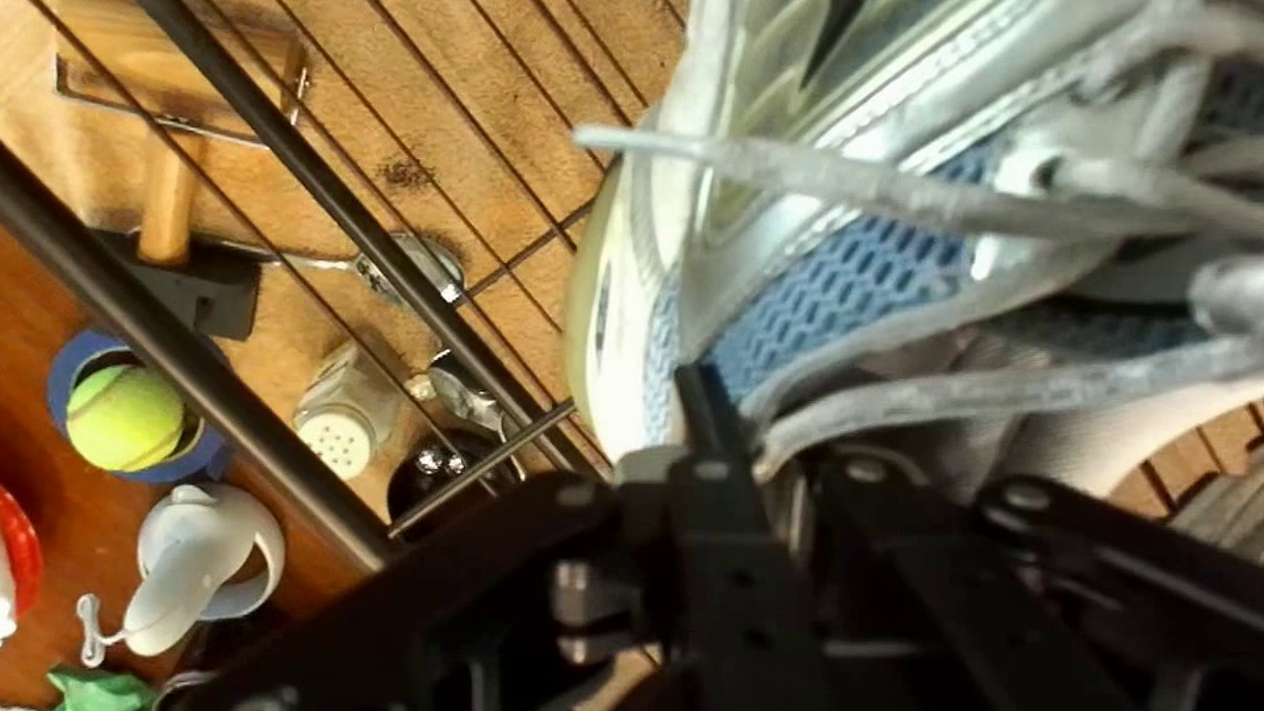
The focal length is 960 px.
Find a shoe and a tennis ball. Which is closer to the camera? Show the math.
Shoe: at (980, 139), depth ≈ 12.7 cm
Tennis ball: at (121, 406), depth ≈ 55.8 cm
Comparison: 12.7 < 55.8
Answer: shoe
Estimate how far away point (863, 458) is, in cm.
13.1
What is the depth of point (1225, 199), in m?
0.118
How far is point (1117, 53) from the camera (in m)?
0.119
